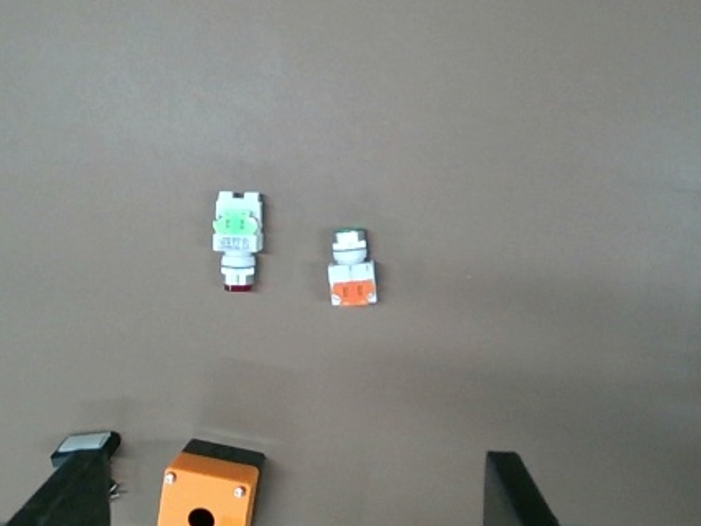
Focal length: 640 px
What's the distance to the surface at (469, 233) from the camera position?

Approximately 540mm.

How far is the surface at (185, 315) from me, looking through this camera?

Approximately 562mm.

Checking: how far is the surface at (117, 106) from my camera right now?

Approximately 545mm.

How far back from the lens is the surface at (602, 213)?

Approximately 532mm.

